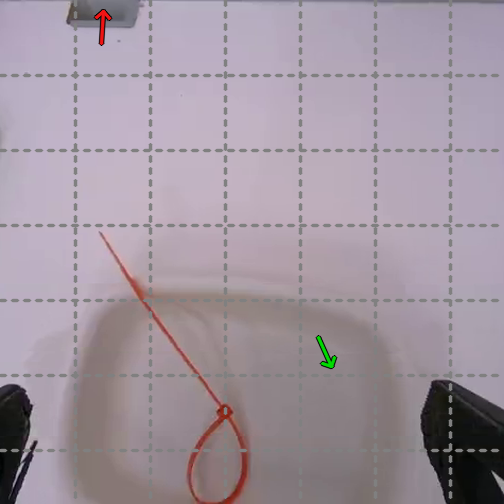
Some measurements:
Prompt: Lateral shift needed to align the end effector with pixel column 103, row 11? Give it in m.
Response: Left by 0.114 m.

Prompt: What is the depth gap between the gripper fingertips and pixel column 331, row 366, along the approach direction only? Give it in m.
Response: 0.132 m.

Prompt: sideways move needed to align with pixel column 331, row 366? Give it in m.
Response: Right by 0.064 m.

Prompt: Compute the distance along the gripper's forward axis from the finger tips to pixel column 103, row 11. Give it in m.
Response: 0.362 m.

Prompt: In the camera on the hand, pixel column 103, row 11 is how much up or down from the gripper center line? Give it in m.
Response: Up by 0.108 m.

